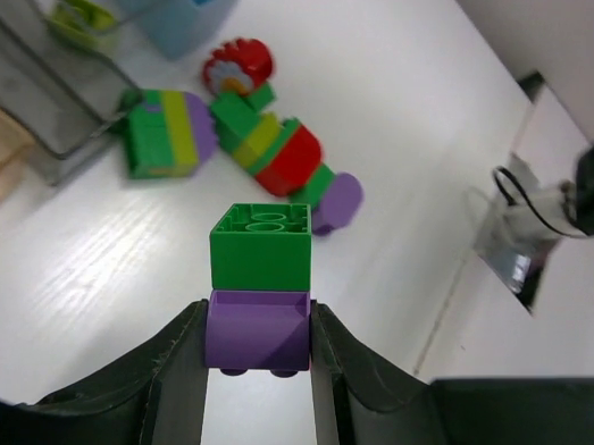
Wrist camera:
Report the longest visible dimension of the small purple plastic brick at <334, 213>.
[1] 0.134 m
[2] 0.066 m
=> 2
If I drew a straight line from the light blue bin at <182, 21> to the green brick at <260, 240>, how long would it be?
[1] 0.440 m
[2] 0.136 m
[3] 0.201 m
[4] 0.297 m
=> 4
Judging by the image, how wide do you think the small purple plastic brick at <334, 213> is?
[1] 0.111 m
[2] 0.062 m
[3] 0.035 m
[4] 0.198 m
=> 3
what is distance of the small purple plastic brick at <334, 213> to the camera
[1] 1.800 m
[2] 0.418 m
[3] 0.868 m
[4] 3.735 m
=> 2
